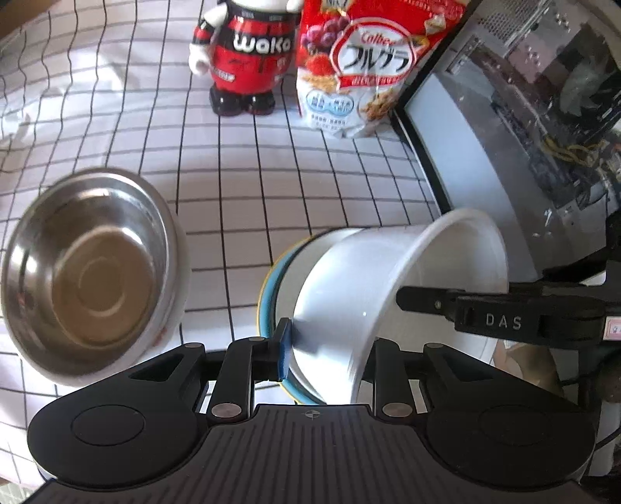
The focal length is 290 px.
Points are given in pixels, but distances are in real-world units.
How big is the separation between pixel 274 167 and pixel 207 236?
0.12 m

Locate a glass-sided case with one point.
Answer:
[524,136]

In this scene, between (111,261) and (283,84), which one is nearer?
(111,261)

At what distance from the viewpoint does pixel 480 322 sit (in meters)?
0.13

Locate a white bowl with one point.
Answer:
(349, 287)

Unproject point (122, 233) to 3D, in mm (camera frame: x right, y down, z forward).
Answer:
(-171, -19, 223)

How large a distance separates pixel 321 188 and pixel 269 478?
1.079ft

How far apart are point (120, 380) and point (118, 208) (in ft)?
0.65

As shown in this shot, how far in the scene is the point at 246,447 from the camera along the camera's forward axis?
0.05 metres

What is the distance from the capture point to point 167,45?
11.10 inches

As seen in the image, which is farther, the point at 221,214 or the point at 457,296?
the point at 221,214

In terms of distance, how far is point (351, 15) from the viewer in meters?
0.23

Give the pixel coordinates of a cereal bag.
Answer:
(361, 70)

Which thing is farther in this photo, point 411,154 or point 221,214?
point 411,154

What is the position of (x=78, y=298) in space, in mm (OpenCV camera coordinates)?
(-209, 39, 195)

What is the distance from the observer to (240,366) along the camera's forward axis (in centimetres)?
7.9

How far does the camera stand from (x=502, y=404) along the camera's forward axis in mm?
54

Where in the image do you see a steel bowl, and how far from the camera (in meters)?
(93, 271), 0.208 meters

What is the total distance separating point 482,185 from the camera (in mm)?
301

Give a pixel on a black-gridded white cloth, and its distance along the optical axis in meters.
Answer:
[272, 186], 0.325 meters

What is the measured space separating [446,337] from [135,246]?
0.26 metres

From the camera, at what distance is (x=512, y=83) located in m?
0.23
